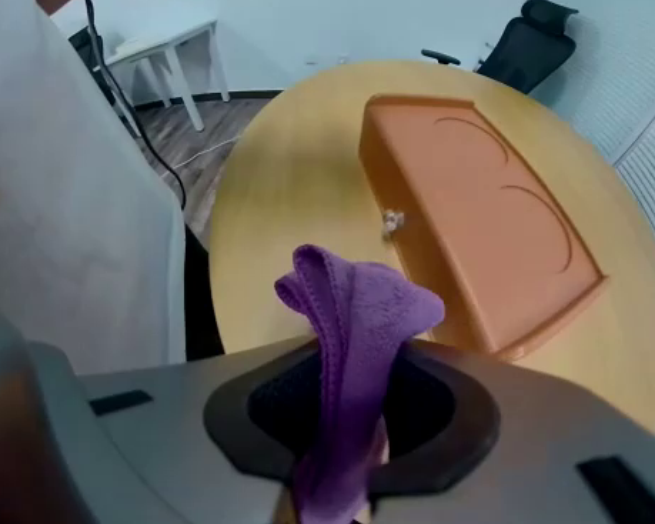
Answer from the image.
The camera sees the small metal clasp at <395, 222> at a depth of 17.8 cm.
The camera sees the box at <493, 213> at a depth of 13.7 cm.
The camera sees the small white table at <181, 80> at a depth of 112.1 cm.
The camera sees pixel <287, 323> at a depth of 18.4 cm.
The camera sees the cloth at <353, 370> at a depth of 8.1 cm.
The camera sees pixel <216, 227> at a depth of 22.1 cm.
